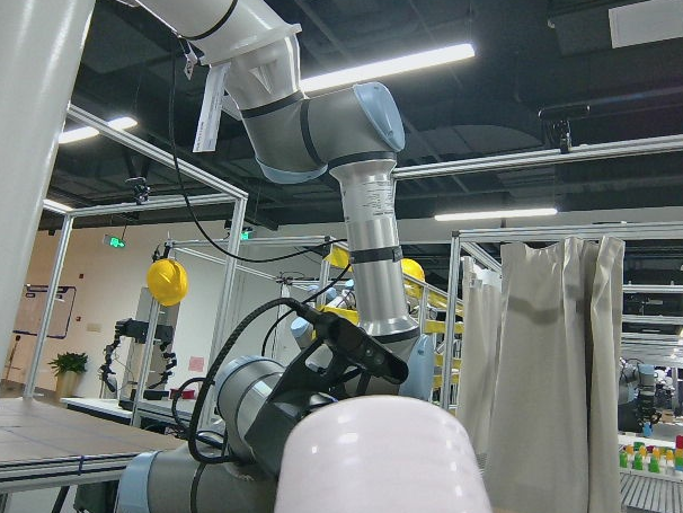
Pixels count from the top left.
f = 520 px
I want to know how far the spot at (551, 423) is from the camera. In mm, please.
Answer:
1763 mm
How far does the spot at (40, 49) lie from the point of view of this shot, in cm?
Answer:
50.9 cm
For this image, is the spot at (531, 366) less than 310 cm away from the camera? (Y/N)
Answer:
Y
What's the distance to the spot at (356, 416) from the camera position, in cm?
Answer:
23.8 cm
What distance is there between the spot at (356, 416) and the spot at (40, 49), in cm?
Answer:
49.2 cm
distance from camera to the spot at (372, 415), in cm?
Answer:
23.8 cm
